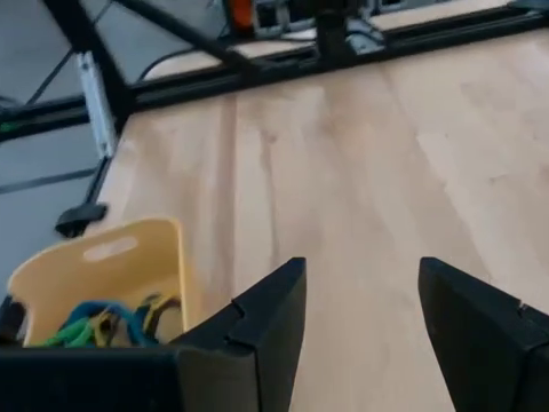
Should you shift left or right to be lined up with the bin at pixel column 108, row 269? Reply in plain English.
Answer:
In the photo, the bin at pixel column 108, row 269 is found to the left of the gripper.
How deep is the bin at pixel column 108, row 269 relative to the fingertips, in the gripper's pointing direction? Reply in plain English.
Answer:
Along where the gripper points, the separation between its tips and the bin at pixel column 108, row 269 is 19.7 cm.
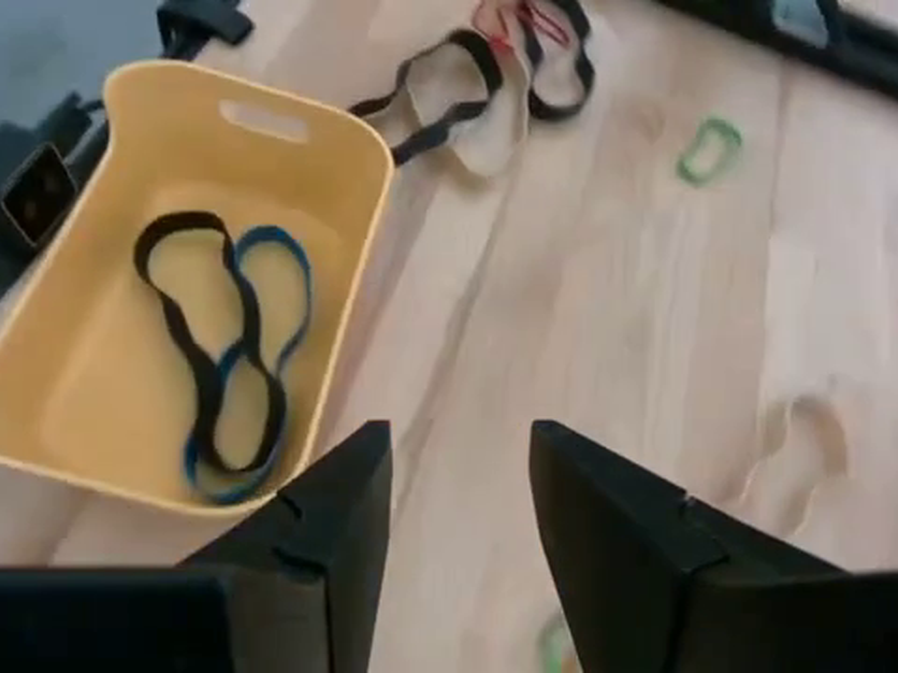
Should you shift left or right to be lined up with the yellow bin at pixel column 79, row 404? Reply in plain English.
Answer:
In the photo, the yellow bin at pixel column 79, row 404 is found to the left of the gripper.
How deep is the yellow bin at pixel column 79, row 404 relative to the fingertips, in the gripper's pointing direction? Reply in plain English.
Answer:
Along where the gripper points, the separation between its tips and the yellow bin at pixel column 79, row 404 is 16.1 cm.
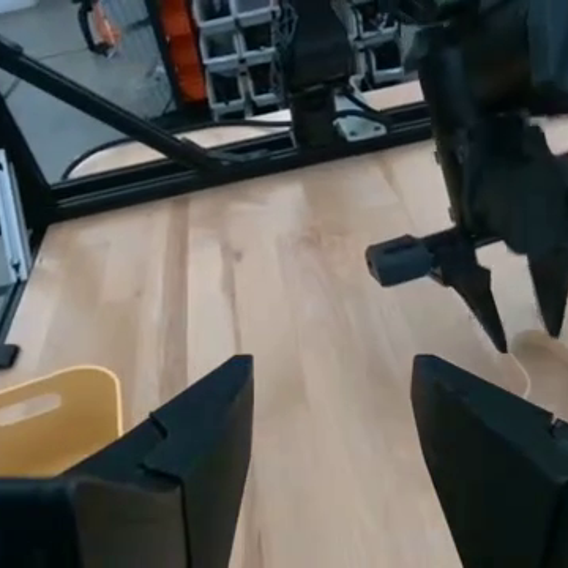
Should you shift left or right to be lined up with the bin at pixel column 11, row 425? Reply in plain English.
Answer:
In the photo, the bin at pixel column 11, row 425 is found to the left of the gripper.
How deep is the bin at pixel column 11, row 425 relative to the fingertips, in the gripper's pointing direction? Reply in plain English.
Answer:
Along where the gripper points, the separation between its tips and the bin at pixel column 11, row 425 is 18.9 cm.
